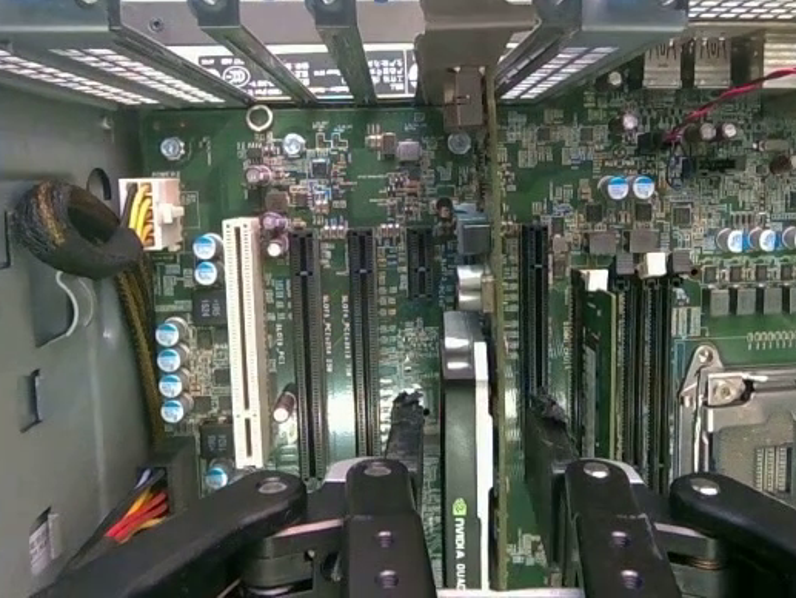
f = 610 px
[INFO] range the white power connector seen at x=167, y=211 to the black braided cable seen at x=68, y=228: 45mm
